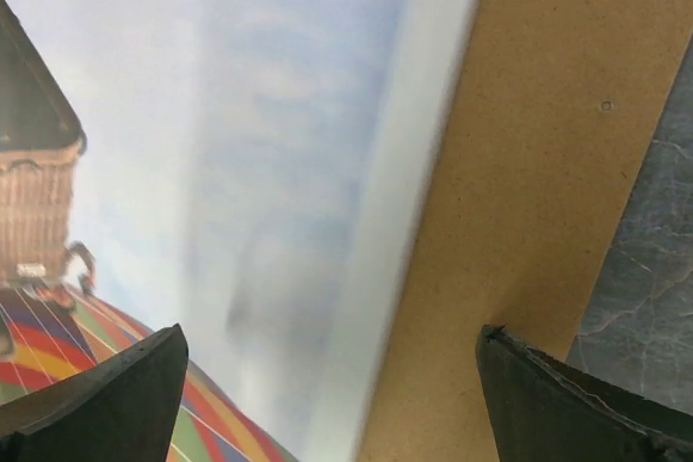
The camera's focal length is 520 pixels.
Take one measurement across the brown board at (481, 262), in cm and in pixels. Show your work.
Actual size ≈ 5.4 cm
Opposite edges: (417, 237), (585, 303)
Size in the image = √((585 − 417)² + (303 − 237)²) = 180 px
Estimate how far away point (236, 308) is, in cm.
17.4
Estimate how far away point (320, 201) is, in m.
0.16
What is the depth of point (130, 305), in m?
0.18
